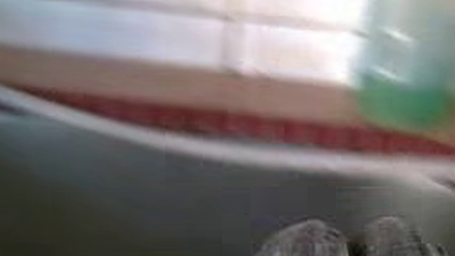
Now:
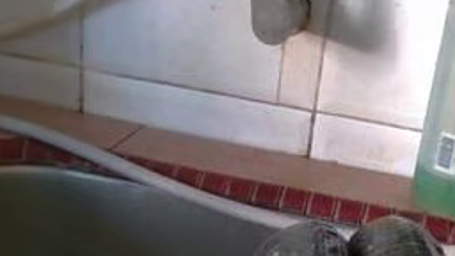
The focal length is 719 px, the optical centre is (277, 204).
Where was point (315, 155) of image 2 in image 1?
[240, 69]
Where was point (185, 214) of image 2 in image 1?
[95, 149]
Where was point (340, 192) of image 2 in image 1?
[274, 111]
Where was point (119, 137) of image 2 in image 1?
[7, 65]
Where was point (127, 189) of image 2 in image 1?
[24, 126]
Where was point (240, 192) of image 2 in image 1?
[160, 119]
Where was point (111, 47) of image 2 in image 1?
out of view
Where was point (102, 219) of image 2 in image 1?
out of view
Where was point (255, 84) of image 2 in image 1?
out of view
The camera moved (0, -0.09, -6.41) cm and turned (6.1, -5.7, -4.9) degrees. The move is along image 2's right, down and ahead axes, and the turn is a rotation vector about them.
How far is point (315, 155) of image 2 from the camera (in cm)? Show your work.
Same point in image 1: (240, 69)
Lens distortion: small
With the camera's turn undone = (240, 69) rotated by (-6.1, 5.7, 4.9) degrees = (320, 147)
Shift in y = 147 - 155 = -8 px, too small to triangulate
Estimated depth ≈ 56.6 cm
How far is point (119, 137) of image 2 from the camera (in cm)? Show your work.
Same point in image 1: (7, 65)
Lens distortion: small
With the camera's turn undone = (7, 65) rotated by (-6.1, 5.7, 4.9) degrees = (98, 128)
Shift in x = 98 - 119 = -21 px
Pixels from centre = 98 - 277 = -179 px
Depth = (focal length × move right - pixels from centre × move ahead) / shift = (719 × 0 - (-179) × (-6.41)) / (-21) = (0 - 1147.39) / (-21) = -1147.39 / (-21) = 54.6 cm
